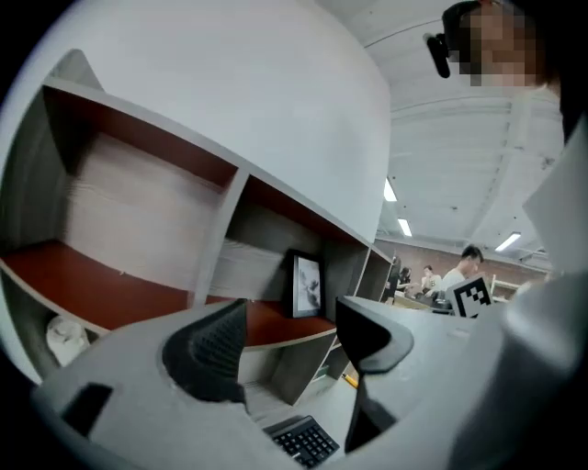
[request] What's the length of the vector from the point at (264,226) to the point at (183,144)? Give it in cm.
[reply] Approximately 20.9 cm.
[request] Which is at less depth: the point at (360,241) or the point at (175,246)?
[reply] The point at (175,246).
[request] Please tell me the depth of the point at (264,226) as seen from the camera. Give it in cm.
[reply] Approximately 28.9 cm.
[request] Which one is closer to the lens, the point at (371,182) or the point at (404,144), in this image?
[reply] The point at (371,182).
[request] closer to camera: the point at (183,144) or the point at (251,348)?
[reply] The point at (183,144).
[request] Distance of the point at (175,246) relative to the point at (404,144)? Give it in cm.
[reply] Approximately 248.5 cm.
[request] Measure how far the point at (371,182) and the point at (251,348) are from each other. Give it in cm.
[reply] Approximately 68.4 cm.
